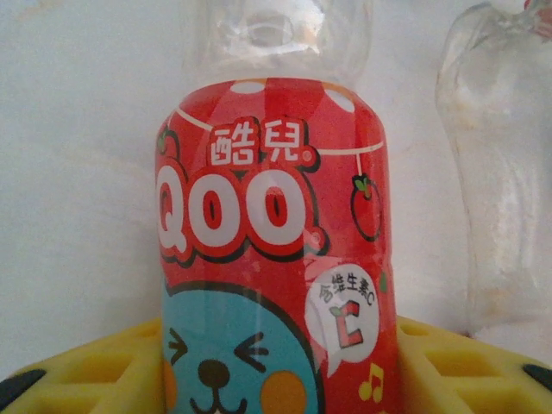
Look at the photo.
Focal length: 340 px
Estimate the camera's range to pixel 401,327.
approximately 8.1 centimeters
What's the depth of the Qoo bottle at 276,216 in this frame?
approximately 6.0 centimeters
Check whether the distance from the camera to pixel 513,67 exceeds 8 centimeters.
yes
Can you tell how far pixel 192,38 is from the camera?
approximately 11.9 centimeters
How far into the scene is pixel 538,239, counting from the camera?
approximately 15.0 centimeters
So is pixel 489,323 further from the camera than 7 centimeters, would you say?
yes
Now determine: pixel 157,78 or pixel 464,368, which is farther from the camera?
pixel 157,78
